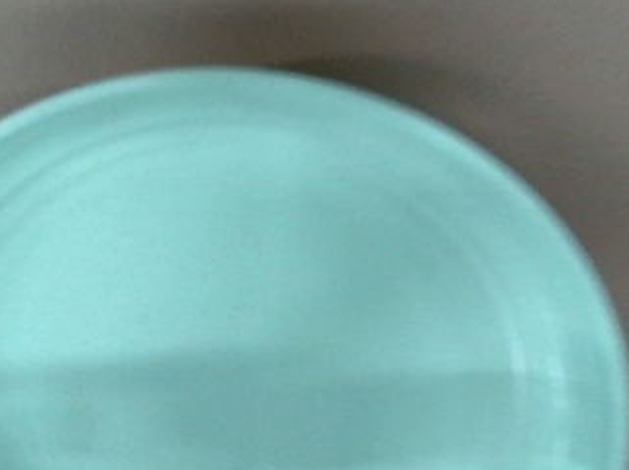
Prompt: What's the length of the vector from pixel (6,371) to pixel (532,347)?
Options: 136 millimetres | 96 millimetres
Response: 136 millimetres

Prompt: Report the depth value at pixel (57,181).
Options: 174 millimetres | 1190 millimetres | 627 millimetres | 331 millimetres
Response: 174 millimetres

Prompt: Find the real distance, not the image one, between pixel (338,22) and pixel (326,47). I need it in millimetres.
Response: 6 millimetres.

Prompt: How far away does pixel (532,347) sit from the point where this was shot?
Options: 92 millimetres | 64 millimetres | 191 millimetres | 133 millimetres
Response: 191 millimetres

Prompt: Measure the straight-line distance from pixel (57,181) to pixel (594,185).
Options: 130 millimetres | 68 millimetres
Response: 130 millimetres

